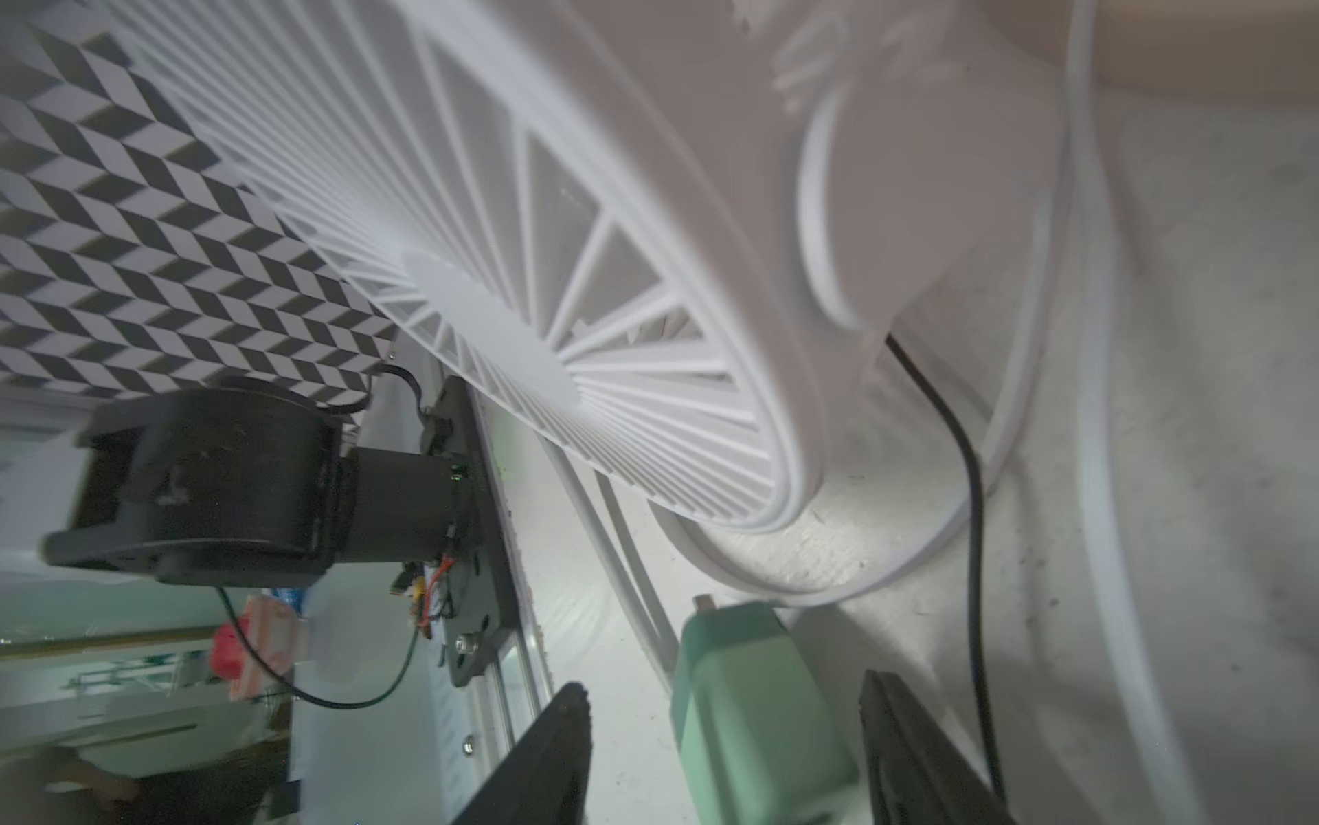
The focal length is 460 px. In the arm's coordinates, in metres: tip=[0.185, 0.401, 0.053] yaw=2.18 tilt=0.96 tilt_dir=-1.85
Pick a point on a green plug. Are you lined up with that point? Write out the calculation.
Green plug: at (756, 714)
Where the gripper would land, going straight down: (724, 677)
Gap right in the picture ≈ 0.007 m
Gap up in the picture ≈ -0.006 m
Picture right, in the arm's axes = (cos(yaw), sin(yaw)) = (cos(2.18), sin(2.18)) = (-0.572, 0.820)
Picture up, in the arm's axes = (-sin(yaw), cos(yaw)) = (-0.820, -0.572)
Move = gap right × picture right + gap up × picture up = 0.007 × (-0.572, 0.820) + (-0.006) × (-0.820, -0.572) = (0.001, 0.009) m
Goal = tip + move = (0.185, 0.401) + (0.001, 0.009) = (0.186, 0.410) m
Length of the move = √(0.001² + 0.009²) = 0.009 m
Lined up (within 0.02 m)? 0.009 < 0.02, so yes
